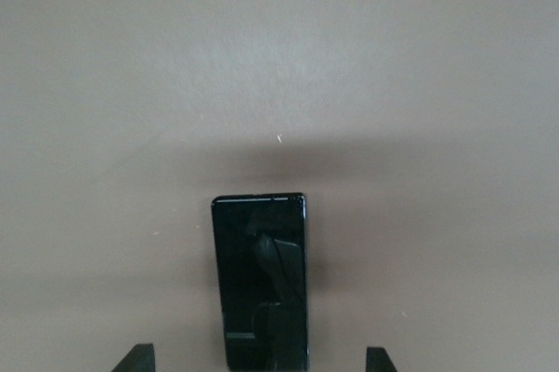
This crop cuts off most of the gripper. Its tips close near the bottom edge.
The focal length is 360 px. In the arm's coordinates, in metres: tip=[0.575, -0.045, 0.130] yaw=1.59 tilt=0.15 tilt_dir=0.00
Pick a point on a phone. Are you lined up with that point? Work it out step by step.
Phone: pixel (259, 229)
Spot straight below the gripper: (271, 263)
Gap right in the image: about -0.009 m
Gap up in the image: about 0.026 m
Image right, in the arm's axes = (cos(yaw), sin(yaw)) = (cos(1.59), sin(1.59)) = (-0.019, 1.000)
Image up, in the arm's axes = (-sin(yaw), cos(yaw)) = (-1.000, -0.019)
Move = gap right * image right + gap up * image up = -0.009 * (-0.019, 1.000) + 0.026 * (-1.000, -0.019) = (-0.026, -0.009) m
New position = tip + move = (0.575, -0.045) + (-0.026, -0.009) = (0.549, -0.054) m
Distance to move = sqrt((-0.026)^2 + (-0.009)^2) = 0.028 m
Lined up (within 0.02 m)? 0.028 >= 0.02, so no
